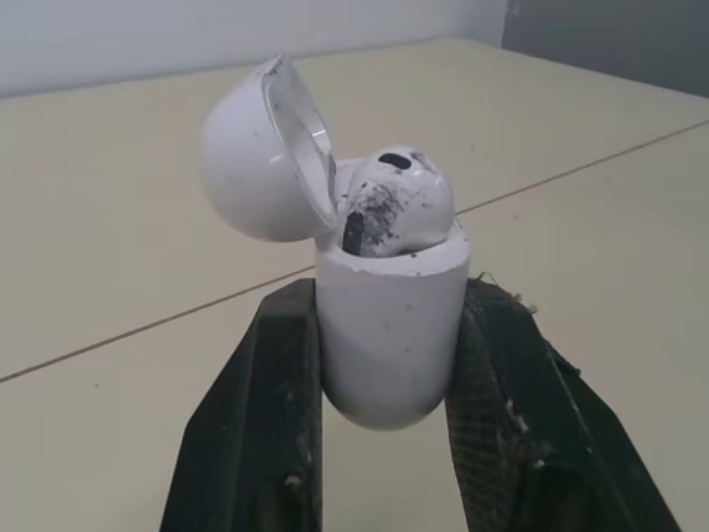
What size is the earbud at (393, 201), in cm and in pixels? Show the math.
True size ≈ 1.4 cm
Endpoints: (347, 201), (454, 201)
Size in pixels = 454 - 347 = 107 px
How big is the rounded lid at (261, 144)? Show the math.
True size ≈ 2.0 cm
Endpoints: (244, 80), (287, 240)
Size in pixels = sqrt((287 - 244)^2 + (240 - 80)^2) = 166 px
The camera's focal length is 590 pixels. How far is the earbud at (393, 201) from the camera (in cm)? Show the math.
Depth = focal length * true size / size in pixels = 590 * 1.4 / 107 = 7.7 cm
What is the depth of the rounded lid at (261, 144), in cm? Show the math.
Depth = focal length * true size / size in pixels = 590 * 2.0 / 166 = 7.1 cm
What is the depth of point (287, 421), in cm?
6.2
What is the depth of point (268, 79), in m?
0.071
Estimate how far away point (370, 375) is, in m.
0.076
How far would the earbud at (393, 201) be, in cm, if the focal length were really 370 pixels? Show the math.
Depth = focal length * true size / size in pixels = 370 * 1.4 / 107 = 4.8 cm
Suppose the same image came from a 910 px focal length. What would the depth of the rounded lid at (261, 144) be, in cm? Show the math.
Depth = focal length * true size / size in pixels = 910 * 2.0 / 166 = 11.0 cm
